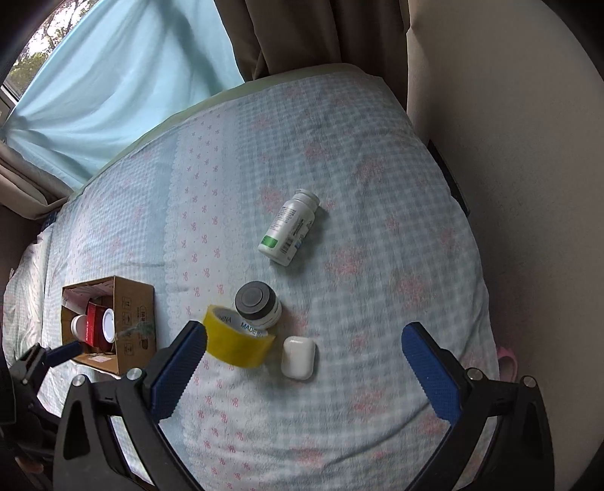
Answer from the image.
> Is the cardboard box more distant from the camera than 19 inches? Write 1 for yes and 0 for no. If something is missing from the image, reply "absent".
0
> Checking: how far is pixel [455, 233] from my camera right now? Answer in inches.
11.6 inches
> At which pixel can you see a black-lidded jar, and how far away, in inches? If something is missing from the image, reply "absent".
[259, 304], 11.0 inches
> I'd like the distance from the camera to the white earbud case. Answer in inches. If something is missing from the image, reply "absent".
11.2 inches
